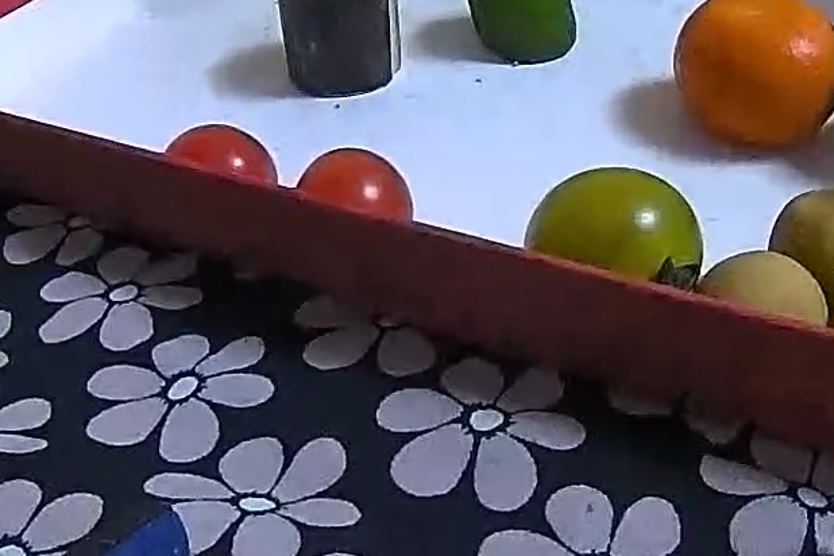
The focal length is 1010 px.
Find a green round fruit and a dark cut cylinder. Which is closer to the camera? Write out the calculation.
Green round fruit: pixel (625, 221), depth ≈ 18.2 cm
Dark cut cylinder: pixel (339, 27), depth ≈ 26.3 cm
Depths: 18.2 < 26.3
Answer: green round fruit
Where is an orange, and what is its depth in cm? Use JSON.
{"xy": [760, 64], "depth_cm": 23.5}
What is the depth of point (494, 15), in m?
0.283
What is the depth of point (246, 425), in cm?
18.4
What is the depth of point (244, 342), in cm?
20.3
